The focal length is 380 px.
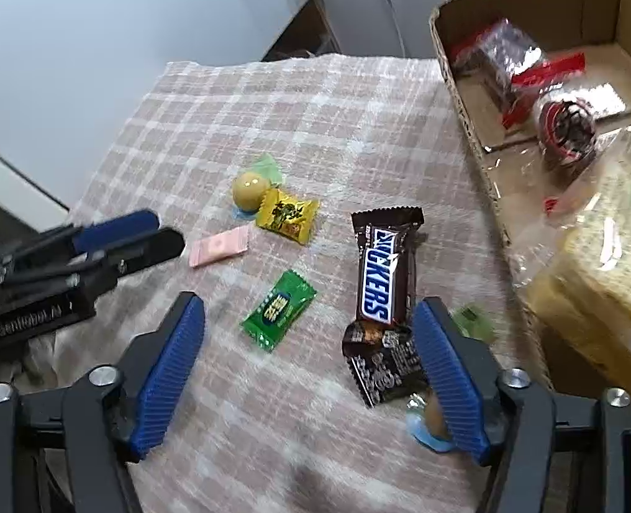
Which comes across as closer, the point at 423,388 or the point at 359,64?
the point at 423,388

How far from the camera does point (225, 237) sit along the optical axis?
0.257 m

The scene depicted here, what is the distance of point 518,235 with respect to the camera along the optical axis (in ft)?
0.601

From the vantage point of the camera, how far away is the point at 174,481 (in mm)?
194

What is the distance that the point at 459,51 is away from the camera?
0.215m

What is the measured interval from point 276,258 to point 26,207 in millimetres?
300

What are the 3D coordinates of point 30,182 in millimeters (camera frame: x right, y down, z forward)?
(-307, -68, 323)

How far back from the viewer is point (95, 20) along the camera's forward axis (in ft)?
1.034

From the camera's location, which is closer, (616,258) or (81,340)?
(616,258)

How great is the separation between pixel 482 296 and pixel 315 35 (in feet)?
2.377

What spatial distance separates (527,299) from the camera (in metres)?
0.116

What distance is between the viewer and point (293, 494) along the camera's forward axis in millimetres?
171

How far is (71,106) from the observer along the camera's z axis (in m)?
0.335

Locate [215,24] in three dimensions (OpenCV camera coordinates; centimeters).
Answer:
(-14.3, -32.5, 45.7)

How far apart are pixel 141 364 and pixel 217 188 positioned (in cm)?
21.8

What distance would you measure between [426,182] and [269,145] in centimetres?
12.6

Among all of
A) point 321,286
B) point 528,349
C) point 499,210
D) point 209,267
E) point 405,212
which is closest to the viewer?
point 499,210
